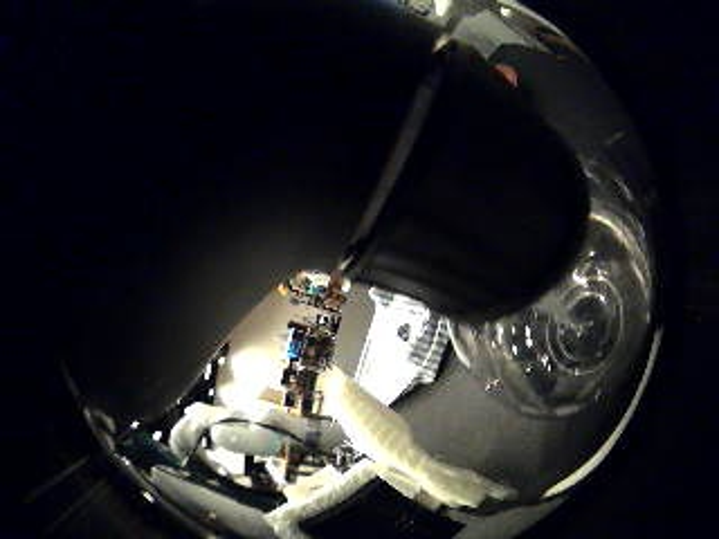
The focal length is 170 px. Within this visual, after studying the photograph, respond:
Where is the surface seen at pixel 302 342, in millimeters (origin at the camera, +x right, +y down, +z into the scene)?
(-1758, 2423, 4988)

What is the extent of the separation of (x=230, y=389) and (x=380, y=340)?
6953mm

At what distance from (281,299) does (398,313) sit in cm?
647.4

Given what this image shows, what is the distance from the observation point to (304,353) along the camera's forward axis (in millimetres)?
4707

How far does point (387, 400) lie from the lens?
231 millimetres

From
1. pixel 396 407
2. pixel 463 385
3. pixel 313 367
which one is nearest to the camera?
pixel 463 385

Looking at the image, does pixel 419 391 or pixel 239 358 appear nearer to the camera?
pixel 419 391

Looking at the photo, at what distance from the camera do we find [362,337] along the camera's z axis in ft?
1.681

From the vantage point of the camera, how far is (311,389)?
14.174ft

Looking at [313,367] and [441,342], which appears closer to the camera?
[441,342]

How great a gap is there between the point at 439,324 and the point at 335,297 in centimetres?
160.8

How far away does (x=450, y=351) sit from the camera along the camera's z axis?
0.197 metres

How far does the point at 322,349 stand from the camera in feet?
15.627

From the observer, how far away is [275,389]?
4177 millimetres

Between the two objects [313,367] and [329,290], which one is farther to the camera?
[313,367]

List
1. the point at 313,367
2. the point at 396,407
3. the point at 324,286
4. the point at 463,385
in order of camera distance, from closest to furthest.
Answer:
the point at 463,385
the point at 396,407
the point at 324,286
the point at 313,367

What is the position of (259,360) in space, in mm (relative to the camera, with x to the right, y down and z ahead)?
(-3301, 3174, 4765)

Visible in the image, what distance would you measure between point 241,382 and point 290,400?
2.054 meters

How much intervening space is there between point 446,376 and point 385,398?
11.9cm

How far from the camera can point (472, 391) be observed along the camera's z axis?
13.6 centimetres

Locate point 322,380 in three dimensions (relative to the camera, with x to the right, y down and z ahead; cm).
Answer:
(-101.5, 331.1, 428.9)

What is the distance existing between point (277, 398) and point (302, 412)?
311.2 cm

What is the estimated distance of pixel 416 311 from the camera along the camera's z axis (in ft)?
0.763
